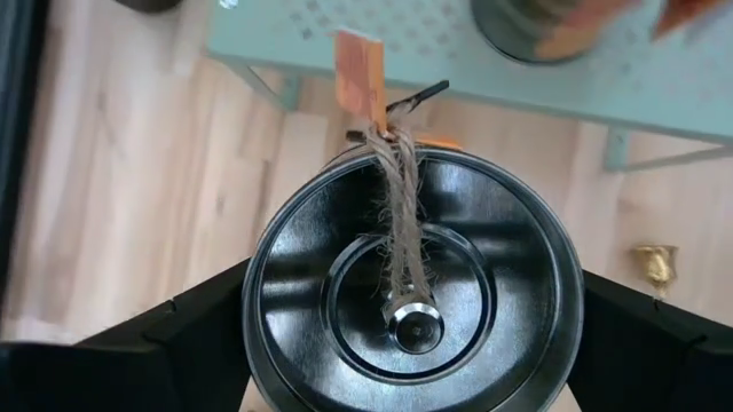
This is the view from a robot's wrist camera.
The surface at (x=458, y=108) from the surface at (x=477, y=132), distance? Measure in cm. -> 2.9
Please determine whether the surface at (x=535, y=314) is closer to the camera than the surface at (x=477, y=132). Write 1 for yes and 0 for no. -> 1
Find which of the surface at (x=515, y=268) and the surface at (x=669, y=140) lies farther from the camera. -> surface at (x=669, y=140)
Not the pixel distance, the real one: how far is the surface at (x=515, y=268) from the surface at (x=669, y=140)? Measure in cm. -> 36.6
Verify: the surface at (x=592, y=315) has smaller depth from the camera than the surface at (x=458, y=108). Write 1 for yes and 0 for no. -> 1
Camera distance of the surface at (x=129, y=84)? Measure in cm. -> 35.8
